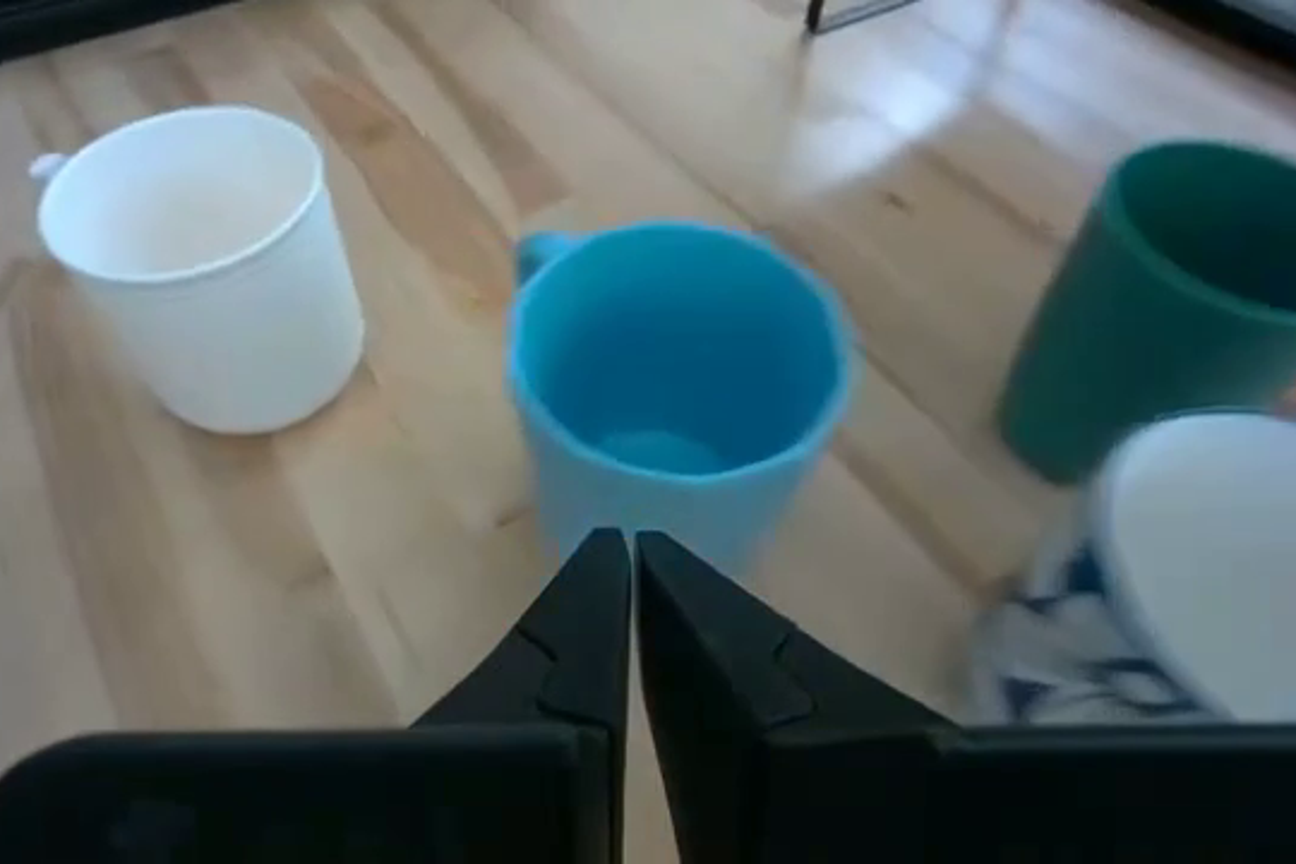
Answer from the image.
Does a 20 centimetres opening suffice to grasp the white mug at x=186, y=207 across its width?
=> Yep.
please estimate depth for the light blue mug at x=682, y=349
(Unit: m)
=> 0.252
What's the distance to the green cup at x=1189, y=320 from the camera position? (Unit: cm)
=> 20.7
